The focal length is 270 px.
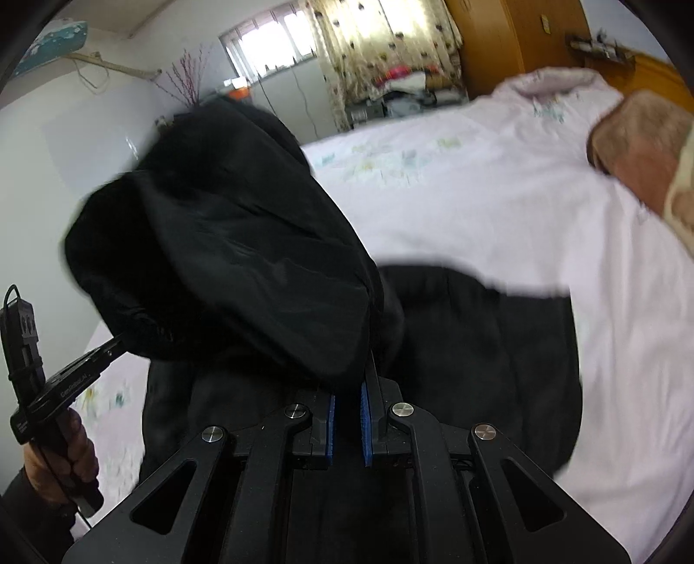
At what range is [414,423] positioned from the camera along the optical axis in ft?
0.226

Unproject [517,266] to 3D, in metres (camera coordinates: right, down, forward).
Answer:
(0.221, -0.032, 0.289)

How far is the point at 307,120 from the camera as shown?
5.257ft

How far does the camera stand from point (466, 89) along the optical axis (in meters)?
1.242

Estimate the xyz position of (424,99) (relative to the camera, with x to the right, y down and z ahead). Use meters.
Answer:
(0.436, -1.055, 1.140)

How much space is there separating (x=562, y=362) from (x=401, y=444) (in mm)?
184

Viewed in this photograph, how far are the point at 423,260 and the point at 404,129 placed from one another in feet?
2.198

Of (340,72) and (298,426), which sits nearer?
(298,426)

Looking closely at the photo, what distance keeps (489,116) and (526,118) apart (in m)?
0.140

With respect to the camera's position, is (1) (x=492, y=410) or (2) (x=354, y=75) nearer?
(1) (x=492, y=410)

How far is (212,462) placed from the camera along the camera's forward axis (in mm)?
53

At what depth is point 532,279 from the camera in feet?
0.884

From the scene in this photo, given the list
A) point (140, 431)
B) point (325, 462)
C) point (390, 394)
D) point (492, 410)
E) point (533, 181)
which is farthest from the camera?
point (533, 181)

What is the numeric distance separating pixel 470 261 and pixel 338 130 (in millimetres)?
1664

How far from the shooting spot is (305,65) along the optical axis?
1.282 meters

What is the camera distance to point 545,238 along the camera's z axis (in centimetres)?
29.8

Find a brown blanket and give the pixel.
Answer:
(638, 147)

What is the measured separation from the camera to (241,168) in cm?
11.7
